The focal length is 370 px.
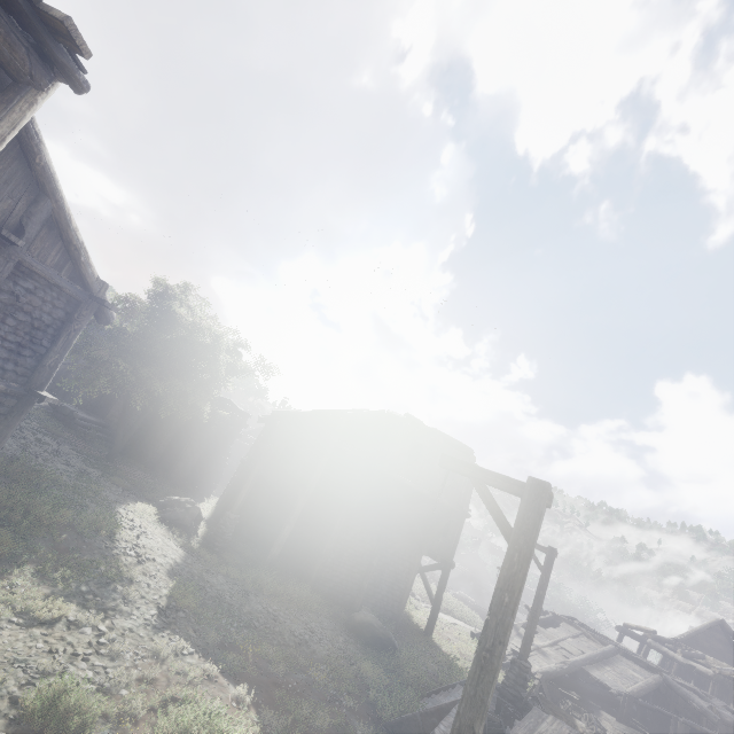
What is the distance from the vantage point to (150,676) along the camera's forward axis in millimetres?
7594

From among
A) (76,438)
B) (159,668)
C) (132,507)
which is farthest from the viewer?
(76,438)

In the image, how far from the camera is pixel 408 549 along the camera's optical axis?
65.0 feet

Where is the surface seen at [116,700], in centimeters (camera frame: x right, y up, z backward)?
(-462, -615, -677)

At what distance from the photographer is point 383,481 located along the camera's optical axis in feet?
65.6

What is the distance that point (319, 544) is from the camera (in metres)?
19.1

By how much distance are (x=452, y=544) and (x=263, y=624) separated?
1196cm

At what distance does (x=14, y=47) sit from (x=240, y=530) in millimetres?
21422

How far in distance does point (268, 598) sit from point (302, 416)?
921cm

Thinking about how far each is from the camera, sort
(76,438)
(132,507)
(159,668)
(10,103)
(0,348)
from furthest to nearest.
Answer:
(76,438), (132,507), (0,348), (159,668), (10,103)

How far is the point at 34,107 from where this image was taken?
5.95m

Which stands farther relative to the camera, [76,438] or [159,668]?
[76,438]

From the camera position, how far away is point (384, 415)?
20.7 m

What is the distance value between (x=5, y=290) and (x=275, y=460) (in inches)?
565

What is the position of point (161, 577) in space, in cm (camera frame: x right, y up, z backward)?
(-660, -675, -1177)

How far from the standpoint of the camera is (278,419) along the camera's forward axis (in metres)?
21.0

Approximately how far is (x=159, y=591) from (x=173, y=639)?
228 centimetres

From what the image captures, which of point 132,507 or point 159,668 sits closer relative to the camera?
point 159,668

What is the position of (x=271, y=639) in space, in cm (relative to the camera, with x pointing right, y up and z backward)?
(-317, -901, -1214)

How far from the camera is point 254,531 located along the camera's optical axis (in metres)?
21.2

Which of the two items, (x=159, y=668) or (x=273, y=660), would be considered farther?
(x=273, y=660)

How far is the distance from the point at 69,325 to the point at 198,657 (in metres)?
9.29

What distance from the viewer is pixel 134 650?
820 cm
